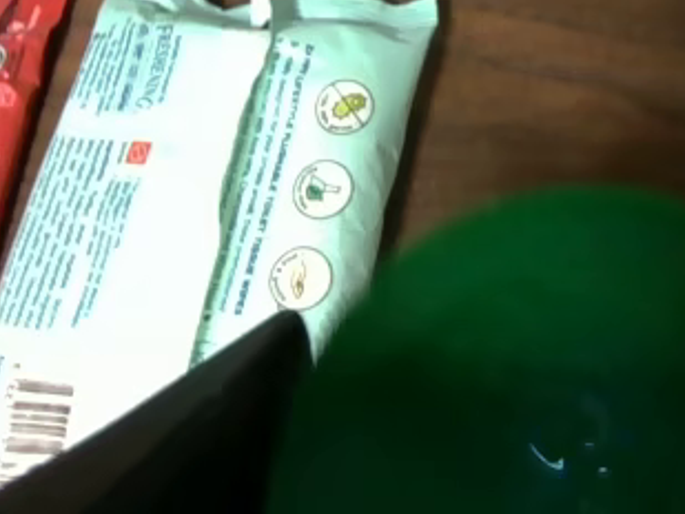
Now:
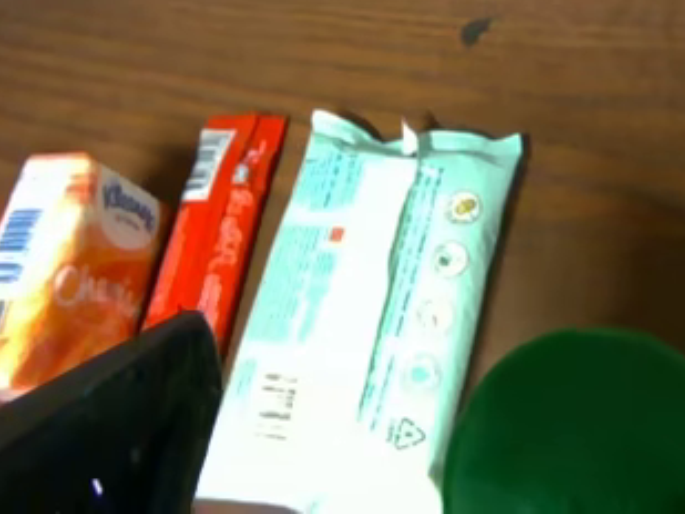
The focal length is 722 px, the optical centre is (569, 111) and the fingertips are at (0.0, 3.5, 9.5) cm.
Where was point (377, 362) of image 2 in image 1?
[205, 356]
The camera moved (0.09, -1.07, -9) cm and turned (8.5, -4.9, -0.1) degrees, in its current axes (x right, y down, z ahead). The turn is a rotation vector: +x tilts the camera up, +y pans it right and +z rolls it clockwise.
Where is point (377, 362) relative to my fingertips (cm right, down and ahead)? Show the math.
In image 1: (205, 356)
Lens distortion: small
Without the rotation = (205, 356) rotated by (-8.5, 4.9, 0.1) degrees = (259, 469)
Shift in x = 259 − 377 = -118 px
Pixels from centre = 259 − 569 = -310 px
Depth = (focal length × move right − pixels from centre × move ahead) / shift = (722 × 0.09 − (-310) × (-9)) / (-118) = (64.98 − 2790) / (-118) = -2725.02 / (-118) = 23.1 cm
Right of the camera = (x − centre x) × depth / focal length = (377 − 569) × 23.1 / 722 = -6.1 cm
Down from the camera = (y − centre y) × depth / focal length = (362 − 111) × 23.1 / 722 = 8.0 cm
Offset = (right, down, depth) − fingertips = (-6.1, 8.0, 23.1) − (0.0, 3.5, 9.5) = (-6.1, 4.5, 13.6) cm
Between the fingers? no
